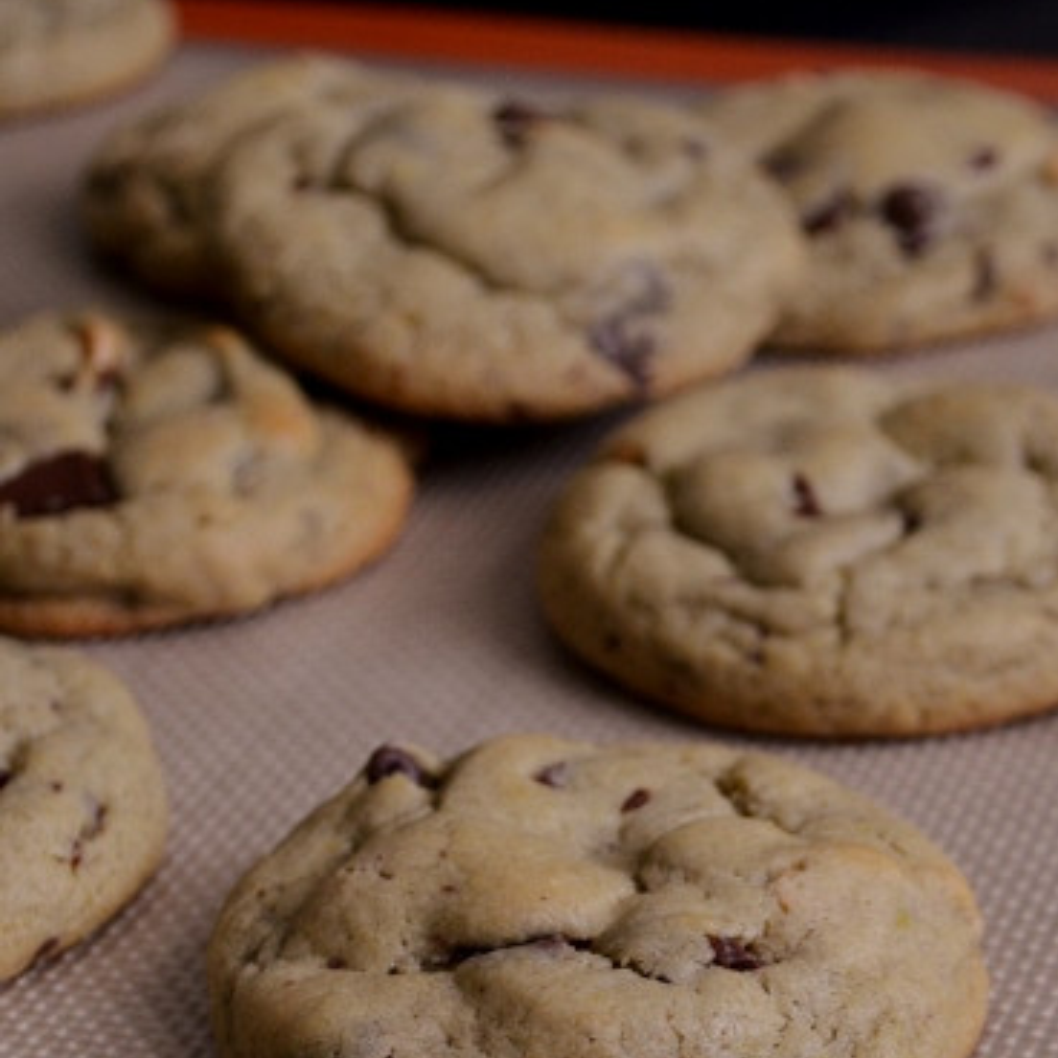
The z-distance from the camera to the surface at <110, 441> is 45.6 cm.
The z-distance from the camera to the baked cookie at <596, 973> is 37.2 cm.
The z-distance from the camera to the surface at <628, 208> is 47.9 cm.
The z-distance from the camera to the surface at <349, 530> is 46.1 cm.
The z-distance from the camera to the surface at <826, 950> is 37.8 cm.
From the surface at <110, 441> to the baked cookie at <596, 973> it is 12.2 cm.
